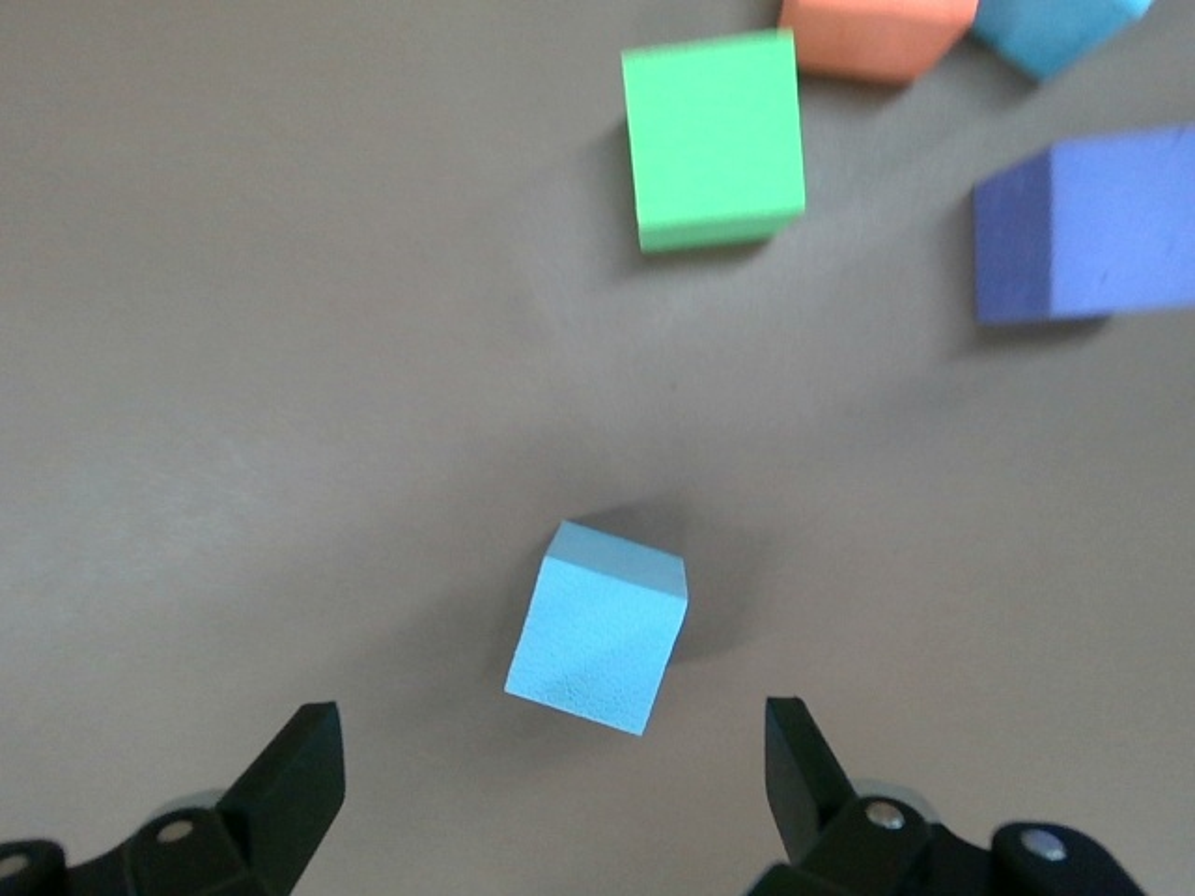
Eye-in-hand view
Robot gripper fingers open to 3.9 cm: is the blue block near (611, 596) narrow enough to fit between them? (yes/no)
no
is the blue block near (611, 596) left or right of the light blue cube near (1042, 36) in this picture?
left
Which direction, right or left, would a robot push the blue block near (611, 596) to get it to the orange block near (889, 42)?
right
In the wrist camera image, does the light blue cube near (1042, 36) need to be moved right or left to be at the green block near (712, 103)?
left
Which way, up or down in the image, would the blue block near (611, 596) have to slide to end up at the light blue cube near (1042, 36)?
up
